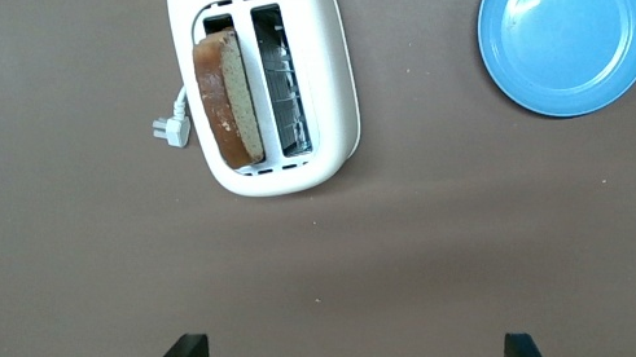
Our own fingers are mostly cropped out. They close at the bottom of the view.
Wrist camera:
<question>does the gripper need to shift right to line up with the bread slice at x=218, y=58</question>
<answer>no</answer>
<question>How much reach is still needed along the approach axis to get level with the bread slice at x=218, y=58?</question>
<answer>around 212 millimetres</answer>
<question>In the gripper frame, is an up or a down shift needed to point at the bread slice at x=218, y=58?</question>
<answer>up</answer>
